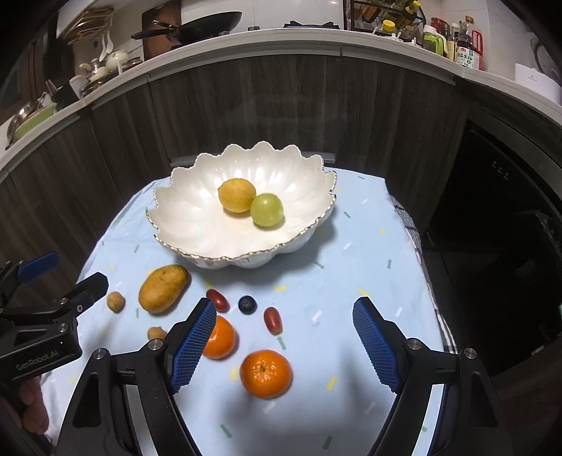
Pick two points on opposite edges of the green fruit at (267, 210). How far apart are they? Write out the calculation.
Real size: about 4.8 cm
Endpoints: (250, 213), (283, 209)
Apparent size = sqrt((283 - 250)^2 + (213 - 209)^2) = 33 px
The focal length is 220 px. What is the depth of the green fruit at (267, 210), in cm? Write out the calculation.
Depth = focal length * real size / apparent size = 220 * 4.8 / 33 = 32.0 cm
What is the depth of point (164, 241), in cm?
24.3
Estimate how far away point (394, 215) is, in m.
0.323
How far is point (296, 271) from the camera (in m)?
0.273
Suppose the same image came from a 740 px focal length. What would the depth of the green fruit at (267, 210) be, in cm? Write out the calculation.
Depth = focal length * real size / apparent size = 740 * 4.8 / 33 = 107.6 cm
